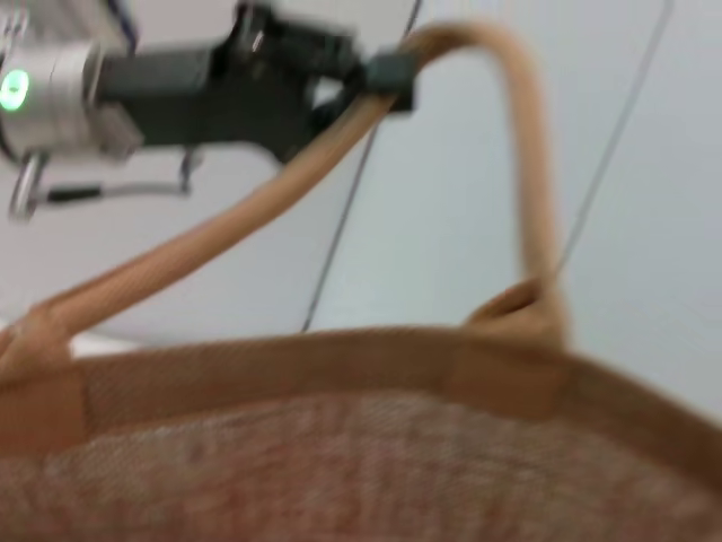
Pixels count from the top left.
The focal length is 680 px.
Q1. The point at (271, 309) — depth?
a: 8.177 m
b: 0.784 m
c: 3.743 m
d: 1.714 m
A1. b

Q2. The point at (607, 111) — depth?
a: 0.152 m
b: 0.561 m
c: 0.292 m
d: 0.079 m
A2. b

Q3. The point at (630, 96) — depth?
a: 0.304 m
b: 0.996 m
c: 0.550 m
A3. c

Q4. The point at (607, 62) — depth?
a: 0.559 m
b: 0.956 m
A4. a

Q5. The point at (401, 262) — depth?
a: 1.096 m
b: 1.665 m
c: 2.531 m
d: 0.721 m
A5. d

